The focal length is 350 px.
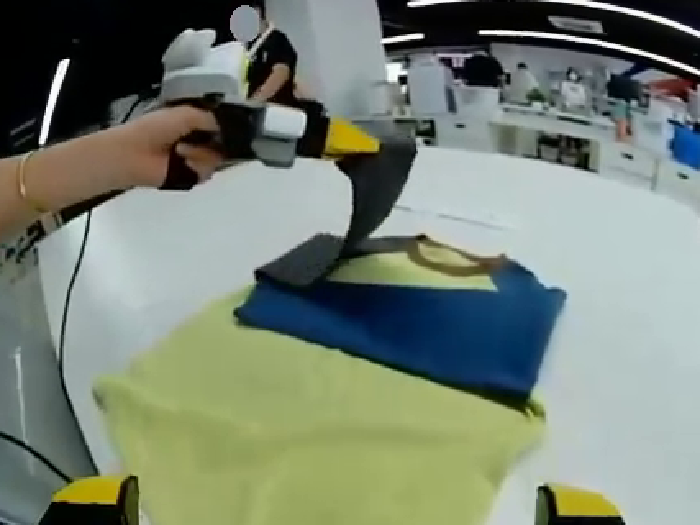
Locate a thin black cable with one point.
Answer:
(63,333)

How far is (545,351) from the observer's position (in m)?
0.268

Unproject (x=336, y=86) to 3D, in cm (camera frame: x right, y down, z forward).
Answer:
(-9.3, -154.9, 275.8)

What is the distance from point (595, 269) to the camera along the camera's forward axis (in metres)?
0.379

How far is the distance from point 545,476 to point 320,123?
29.5cm

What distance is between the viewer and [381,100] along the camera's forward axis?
258.1 centimetres

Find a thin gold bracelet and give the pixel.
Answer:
(22, 186)

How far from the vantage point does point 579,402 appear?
214 mm

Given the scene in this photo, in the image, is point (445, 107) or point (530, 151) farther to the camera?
point (530, 151)

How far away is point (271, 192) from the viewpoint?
2.742 ft

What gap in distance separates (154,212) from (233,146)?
83.4cm

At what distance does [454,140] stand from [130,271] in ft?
7.541

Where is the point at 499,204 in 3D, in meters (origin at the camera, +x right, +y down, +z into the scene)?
(0.274, -0.115, 0.599)

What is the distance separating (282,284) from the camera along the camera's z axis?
0.398m

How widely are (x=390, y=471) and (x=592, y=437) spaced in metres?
0.154

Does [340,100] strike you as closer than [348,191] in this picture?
No

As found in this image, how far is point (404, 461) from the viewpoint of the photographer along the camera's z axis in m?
0.196

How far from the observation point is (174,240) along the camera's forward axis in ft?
2.128

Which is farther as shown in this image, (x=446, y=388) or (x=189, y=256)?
(x=189, y=256)
